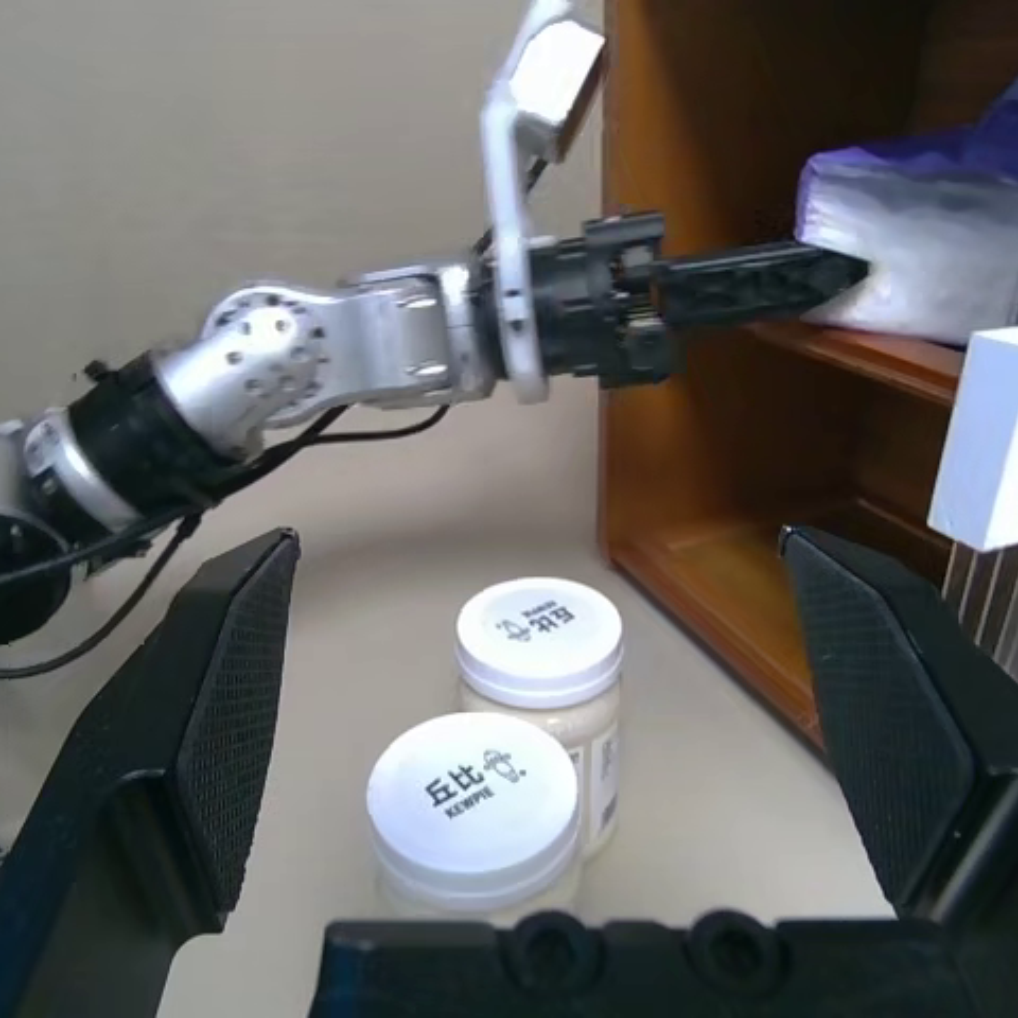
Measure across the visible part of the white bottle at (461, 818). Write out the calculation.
Physical span ≈ 5.3 cm
Edge pixels: (372, 822), (578, 815)
Apparent span = √((578 − 372)² + (822 − 815)²) = 206 px
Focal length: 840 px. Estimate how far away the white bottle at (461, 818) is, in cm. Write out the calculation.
Distance from the camera = focal length × physical span ÷ apparent span = 840 × 5.3 ÷ 206 = 21.6 cm
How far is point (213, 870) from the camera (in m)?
0.073
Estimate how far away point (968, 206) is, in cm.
28.5
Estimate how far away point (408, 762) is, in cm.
23.1
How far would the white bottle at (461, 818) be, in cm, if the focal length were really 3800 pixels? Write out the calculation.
Distance from the camera = focal length × physical span ÷ apparent span = 3800 × 5.3 ÷ 206 = 97.8 cm
